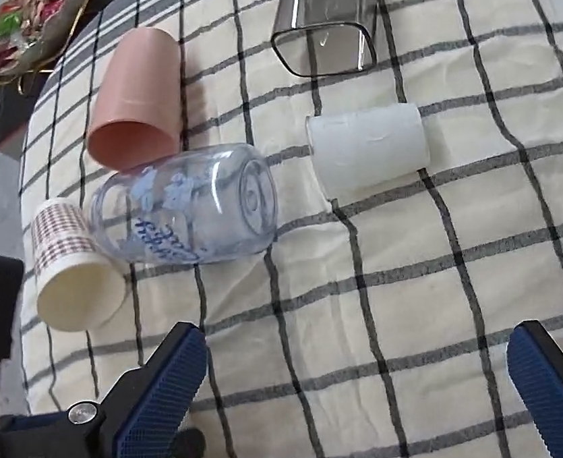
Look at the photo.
Query: camera-to-fruit dish seen at (34,0) minus camera-to-checked cloth seen at (419,290) in centimetres?
Result: 32.9
Query: How far does the checked paper cup seen at (75,263) sit from the fruit dish seen at (34,0) in centimetres?
Result: 59.4
Query: Is the spot at (40,408) or the pink cup seen at (139,101) the nearer one?
Result: pink cup seen at (139,101)
